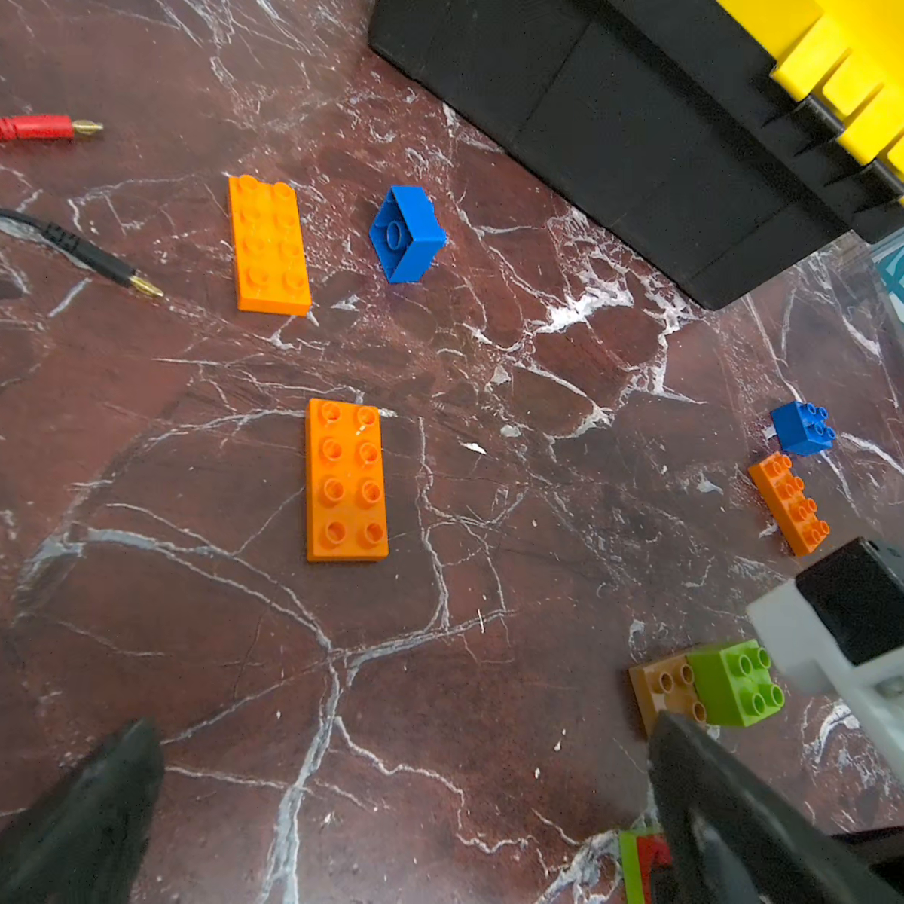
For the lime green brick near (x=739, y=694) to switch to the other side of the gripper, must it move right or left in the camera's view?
Left.
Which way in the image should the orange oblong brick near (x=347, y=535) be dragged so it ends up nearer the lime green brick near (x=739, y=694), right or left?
Right.
